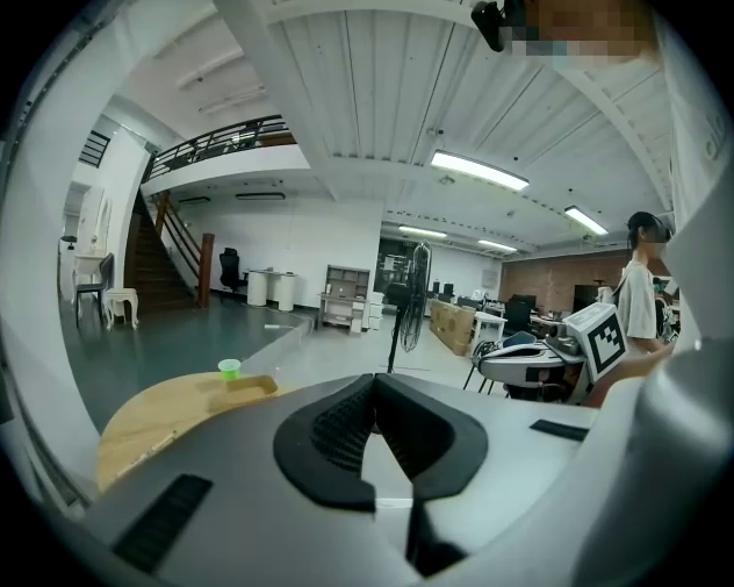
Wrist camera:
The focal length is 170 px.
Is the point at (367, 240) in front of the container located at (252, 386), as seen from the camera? nope
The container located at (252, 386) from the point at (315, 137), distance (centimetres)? 248
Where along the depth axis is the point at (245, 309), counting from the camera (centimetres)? 282
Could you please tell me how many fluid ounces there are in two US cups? There are 16 US fluid ounces in two US cups.
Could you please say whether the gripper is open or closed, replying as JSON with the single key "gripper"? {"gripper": "closed"}
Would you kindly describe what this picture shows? A fisheye view over a gripper shows a large, bright workspace with a wooden table, a staircase leading to a railed upper level, desks, a black standing fan and a person in a white top on the right.
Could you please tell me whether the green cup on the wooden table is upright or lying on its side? The green cup is standing upright.
